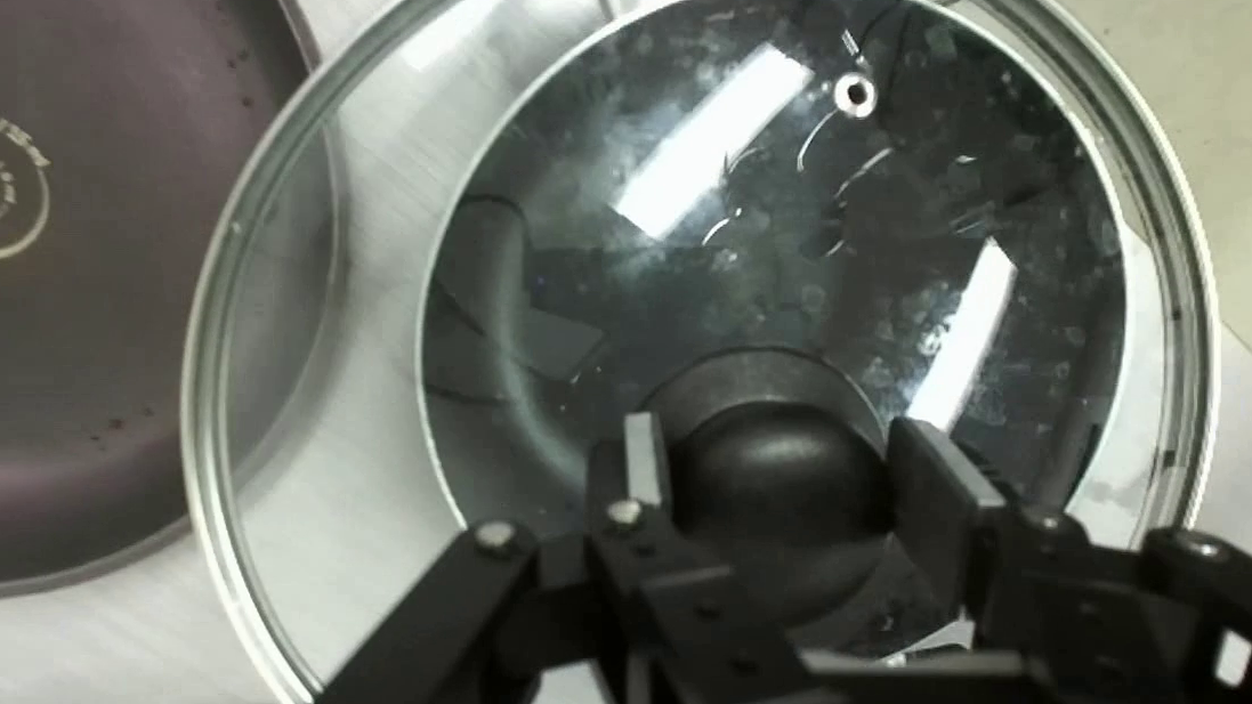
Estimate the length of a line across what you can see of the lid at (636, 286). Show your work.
Physical size ≈ 24.3 cm
Edge pixels: (187, 375), (1181, 179)
Apparent size = √((1181 − 187)² + (375 − 179)²) = 1013 px
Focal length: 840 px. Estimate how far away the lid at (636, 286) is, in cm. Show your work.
Distance from the camera = focal length × physical size / apparent size = 840 × 24.3 / 1013 = 20.2 cm
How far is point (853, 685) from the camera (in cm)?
9.4
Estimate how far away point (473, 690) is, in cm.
9.9
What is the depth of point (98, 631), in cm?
38.9
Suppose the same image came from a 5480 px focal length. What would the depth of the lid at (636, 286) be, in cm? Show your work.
Distance from the camera = focal length × physical size / apparent size = 5480 × 24.3 / 1013 = 131.5 cm
